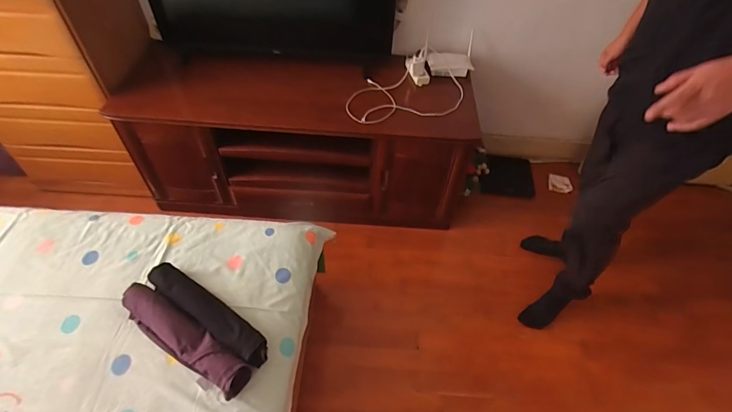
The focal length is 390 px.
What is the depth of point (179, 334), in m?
0.95
